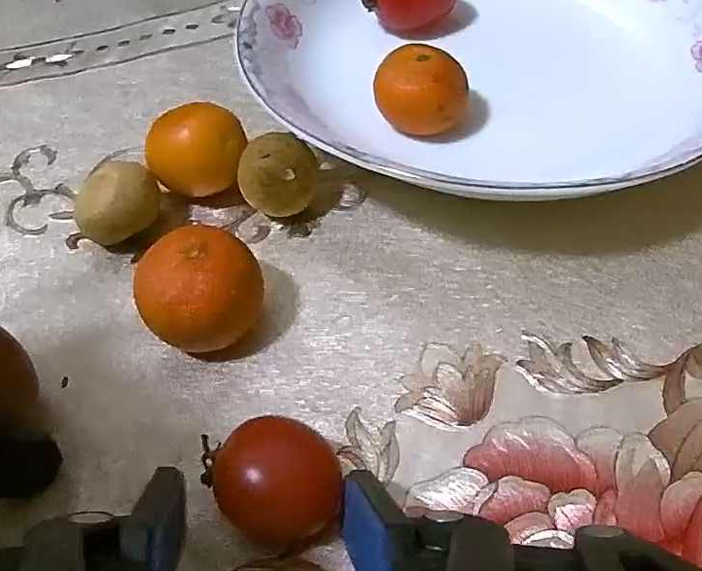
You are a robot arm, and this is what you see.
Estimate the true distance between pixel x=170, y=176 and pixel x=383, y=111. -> My estimate is 7.1 cm.
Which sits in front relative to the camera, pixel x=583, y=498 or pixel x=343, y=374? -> Looks like pixel x=583, y=498.
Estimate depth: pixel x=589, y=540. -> About 8.6 cm from the camera.
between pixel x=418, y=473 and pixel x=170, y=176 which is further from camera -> Pixel x=170, y=176, I'd say.
